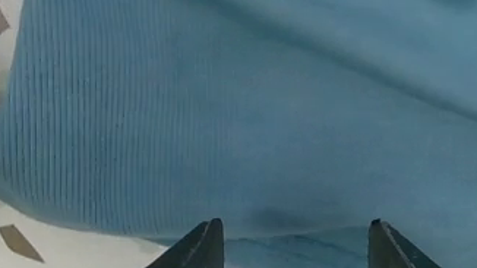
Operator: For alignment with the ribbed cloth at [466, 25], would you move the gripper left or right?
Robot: right
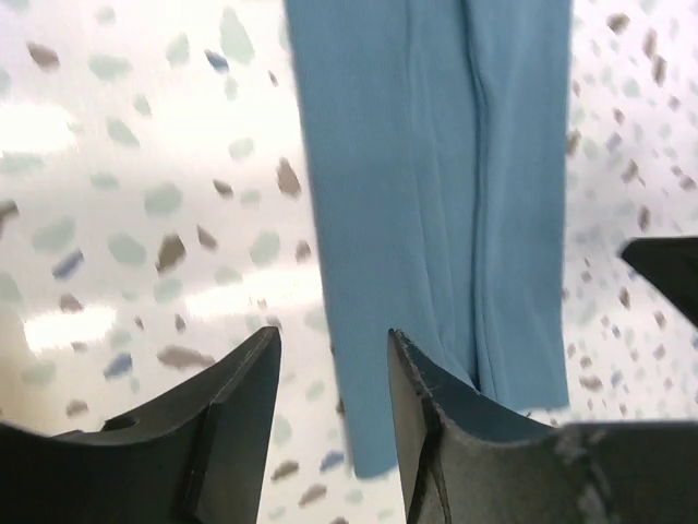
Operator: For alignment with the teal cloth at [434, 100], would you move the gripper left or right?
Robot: right
